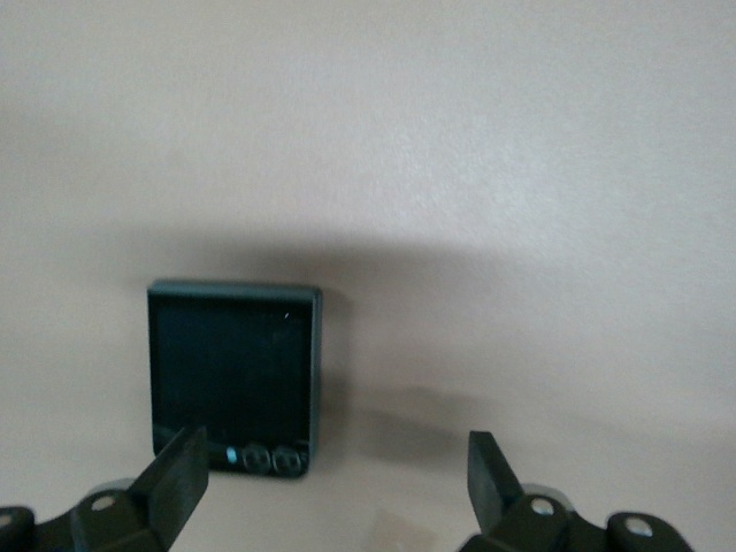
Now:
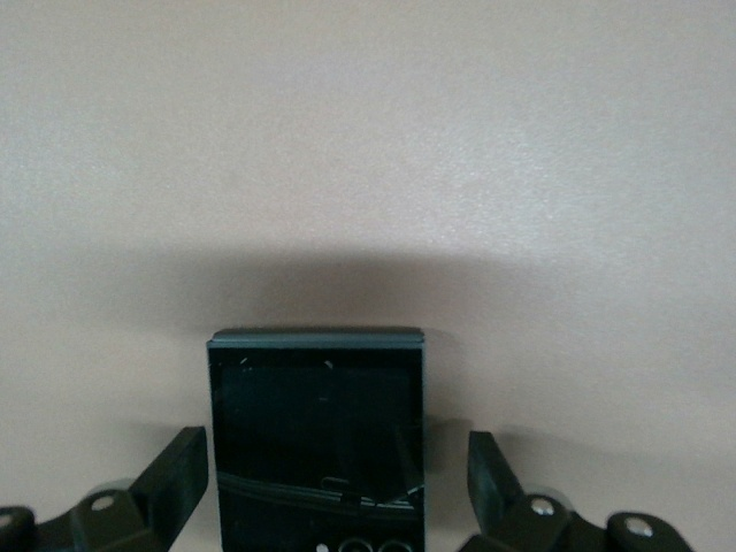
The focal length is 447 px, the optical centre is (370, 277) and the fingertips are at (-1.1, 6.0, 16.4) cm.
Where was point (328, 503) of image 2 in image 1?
[236, 418]
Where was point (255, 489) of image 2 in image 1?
[180, 407]
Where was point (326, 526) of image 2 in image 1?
[234, 433]
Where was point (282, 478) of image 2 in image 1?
[200, 396]
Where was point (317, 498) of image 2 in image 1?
[228, 414]
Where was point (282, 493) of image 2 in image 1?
[199, 408]
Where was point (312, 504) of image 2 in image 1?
[224, 418]
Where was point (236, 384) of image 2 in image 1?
[167, 322]
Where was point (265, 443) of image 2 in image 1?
[187, 368]
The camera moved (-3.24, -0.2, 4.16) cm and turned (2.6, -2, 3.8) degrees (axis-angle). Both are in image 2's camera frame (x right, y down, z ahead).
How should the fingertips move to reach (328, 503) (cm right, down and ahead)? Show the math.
Match in image 1: (236, 418)
Lens distortion: small
Corrected for the turn = (236, 418) rotated by (-2.6, 2, -3.8) degrees = (261, 447)
Disparity in x = 261 - 328 = -67 px
Pixels from centre = 261 - 370 = -109 px
Depth = (focal length * move right - pixels from centre * move ahead) / disparity = (447 * (-3.24) - (-109) * 4.16) / (-67) = (-1448.28 - (-453.44)) / (-67) = -994.84 / (-67) = 14.8 cm
Right of the camera = (x - centre x) * depth / focal length = (328 - 370) * 14.8 / 447 = -1.4 cm
Down from the camera = (y - centre y) * depth / focal length = (503 - 277) * 14.8 / 447 = 7.5 cm
From the fingertips = (right, down, depth) - fingertips = (-1.4, 7.5, 14.8) - (-1.1, 6.0, 16.4) = (-0.3, 1.5, -1.6) cm
Between the fingers? maybe
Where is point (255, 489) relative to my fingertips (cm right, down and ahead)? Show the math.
Match in image 1: (180, 407)
Lens distortion: small
Corrected for the turn = (180, 407) rotated by (-2.6, 2, -3.8) degrees = (205, 439)
Disparity in x = 205 - 255 = -50 px
Pixels from centre = 205 - 370 = -165 px
Depth = (focal length * move right - pixels from centre * move ahead) / disparity = (447 * (-3.24) - (-165) * 4.16) / (-50) = (-1448.28 - (-686.4)) / (-50) = -761.88 / (-50) = 15.2 cm
Right of the camera = (x - centre x) * depth / focal length = (255 - 370) * 15.2 / 447 = -3.9 cm
Down from the camera = (y - centre y) * depth / focal length = (489 - 277) * 15.2 / 447 = 7.2 cm
From the fingertips = (right, down, depth) - fingertips = (-3.9, 7.2, 15.2) - (-1.1, 6.0, 16.4) = (-2.8, 1.2, -1.2) cm
Between the fingers? maybe
